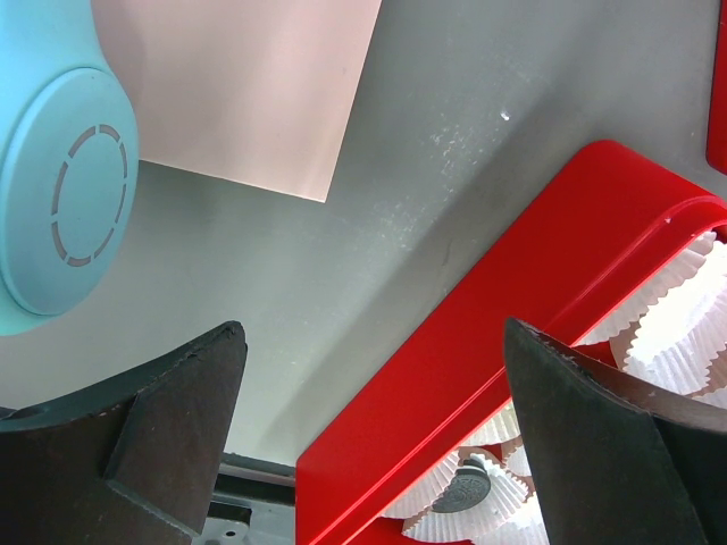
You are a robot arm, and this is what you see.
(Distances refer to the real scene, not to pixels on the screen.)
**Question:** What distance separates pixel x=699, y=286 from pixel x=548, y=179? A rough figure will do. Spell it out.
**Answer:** eight centimetres

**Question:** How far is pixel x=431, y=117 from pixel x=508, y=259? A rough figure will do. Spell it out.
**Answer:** six centimetres

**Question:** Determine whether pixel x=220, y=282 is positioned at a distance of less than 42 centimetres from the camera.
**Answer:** yes

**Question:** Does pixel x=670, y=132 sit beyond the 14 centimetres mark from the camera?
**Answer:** yes

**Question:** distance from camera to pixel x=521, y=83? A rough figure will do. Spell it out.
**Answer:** sixteen centimetres

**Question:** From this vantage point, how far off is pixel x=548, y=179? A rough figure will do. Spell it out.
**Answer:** eighteen centimetres

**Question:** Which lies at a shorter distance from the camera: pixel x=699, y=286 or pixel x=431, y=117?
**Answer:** pixel x=431, y=117

